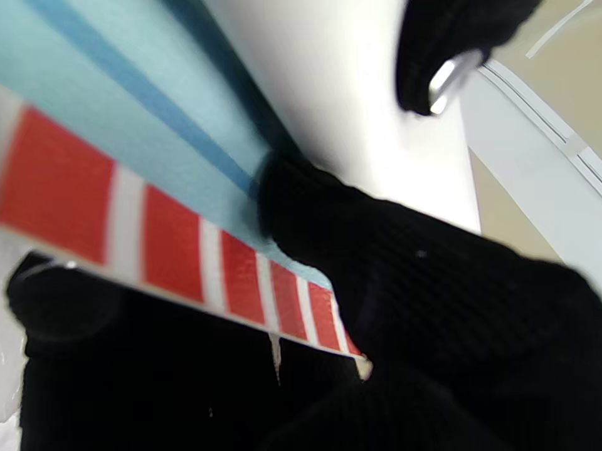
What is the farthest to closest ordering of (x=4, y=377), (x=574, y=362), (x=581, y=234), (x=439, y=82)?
(x=581, y=234)
(x=4, y=377)
(x=439, y=82)
(x=574, y=362)

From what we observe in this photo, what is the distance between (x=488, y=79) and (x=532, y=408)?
0.90 meters

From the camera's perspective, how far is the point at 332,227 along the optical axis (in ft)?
0.25

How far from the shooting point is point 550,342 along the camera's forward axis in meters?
0.06

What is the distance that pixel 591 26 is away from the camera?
2.661 feet

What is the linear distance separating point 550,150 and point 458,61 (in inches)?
30.71

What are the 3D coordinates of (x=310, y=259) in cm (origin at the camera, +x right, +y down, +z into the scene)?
(0.2, 0.8, 8.2)

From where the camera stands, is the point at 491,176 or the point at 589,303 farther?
the point at 491,176

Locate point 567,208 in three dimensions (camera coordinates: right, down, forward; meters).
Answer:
(0.475, -0.030, 0.674)

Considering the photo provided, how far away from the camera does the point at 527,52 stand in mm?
809

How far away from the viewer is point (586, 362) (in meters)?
0.05

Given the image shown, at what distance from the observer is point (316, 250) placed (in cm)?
7.9

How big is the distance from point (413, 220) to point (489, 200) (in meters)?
0.71

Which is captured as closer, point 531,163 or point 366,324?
point 366,324

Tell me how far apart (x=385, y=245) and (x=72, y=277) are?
2.51 inches

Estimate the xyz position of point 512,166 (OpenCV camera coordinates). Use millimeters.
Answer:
(405, -113, 715)

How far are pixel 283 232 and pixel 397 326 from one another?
40 mm

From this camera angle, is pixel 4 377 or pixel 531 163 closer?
pixel 4 377

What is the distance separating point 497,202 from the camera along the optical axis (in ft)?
2.27

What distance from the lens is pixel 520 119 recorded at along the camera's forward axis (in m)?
0.75

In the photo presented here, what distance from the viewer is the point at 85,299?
67mm

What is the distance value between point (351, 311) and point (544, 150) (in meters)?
0.81

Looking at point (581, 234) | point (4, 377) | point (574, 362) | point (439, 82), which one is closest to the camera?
point (574, 362)
